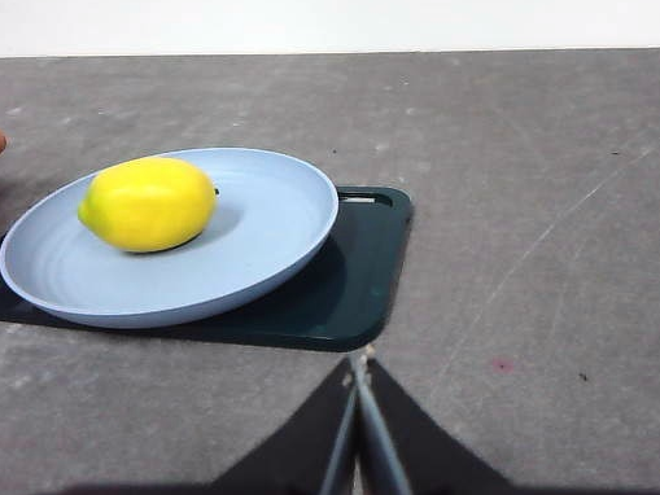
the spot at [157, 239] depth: 14 inches
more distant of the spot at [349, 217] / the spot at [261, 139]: the spot at [261, 139]
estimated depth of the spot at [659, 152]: 17 inches
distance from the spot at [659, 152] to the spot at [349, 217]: 10 inches
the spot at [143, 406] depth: 11 inches
